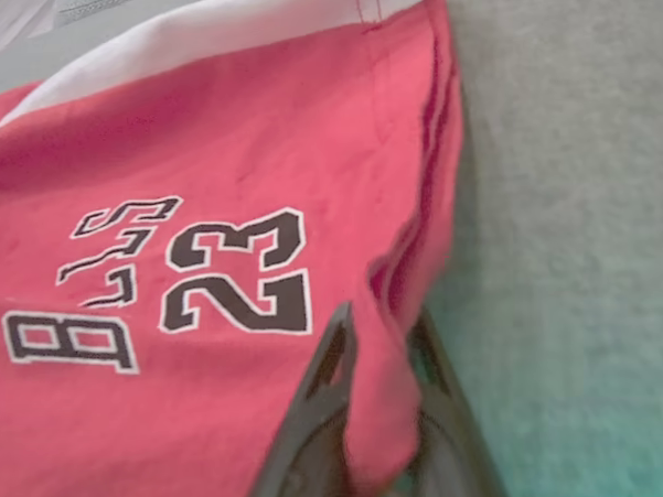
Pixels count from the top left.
Between the point at <169, 121> and the red cloth seen at <108, 274>, the distance is 5 cm.
The red cloth seen at <108, 274> appears at a camera distance of 13 cm.
The point at <333, 349> sits 9 cm from the camera.
Seen from the camera, the point at <169, 121> lies at a depth of 16 cm.
The straight-line distance between the point at <333, 349> and the point at <623, 320> is 5 cm.
The point at <391, 419> lies at roughly 7 cm from the camera.
The distance from the camera to the point at <623, 320> comes out to 9 cm.
